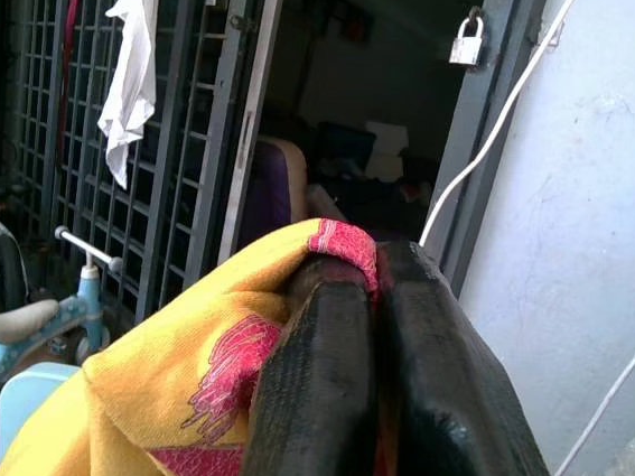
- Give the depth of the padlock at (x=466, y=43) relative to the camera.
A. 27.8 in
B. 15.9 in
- A
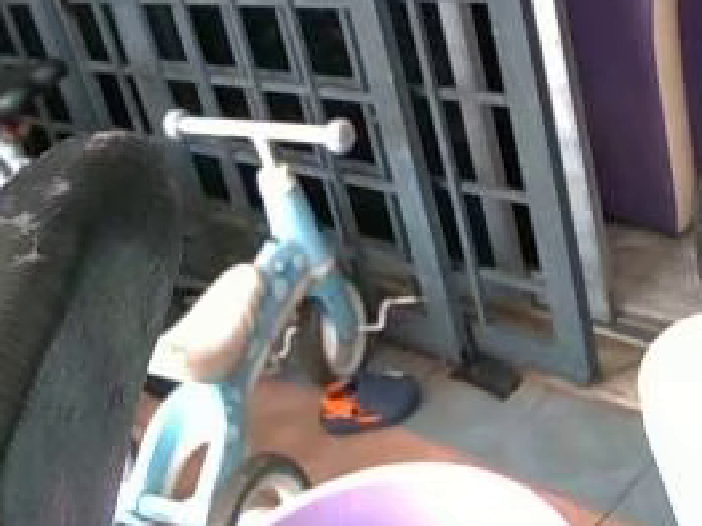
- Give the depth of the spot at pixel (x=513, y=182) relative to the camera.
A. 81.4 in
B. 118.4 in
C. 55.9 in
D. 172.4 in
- C
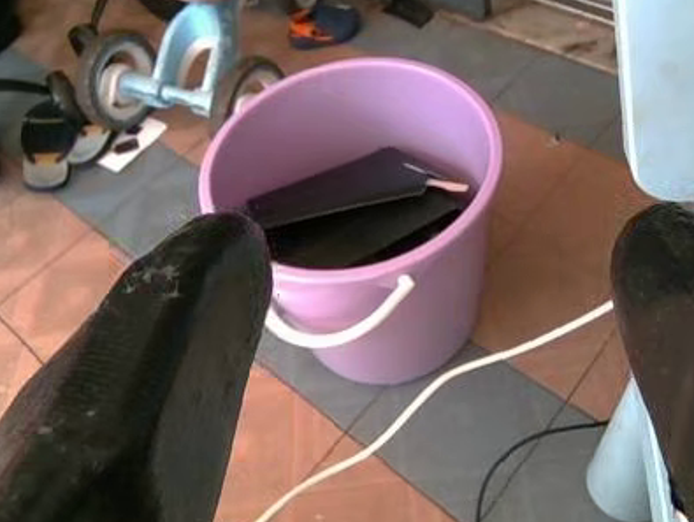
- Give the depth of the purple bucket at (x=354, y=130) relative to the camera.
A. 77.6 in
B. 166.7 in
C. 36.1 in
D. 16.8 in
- C
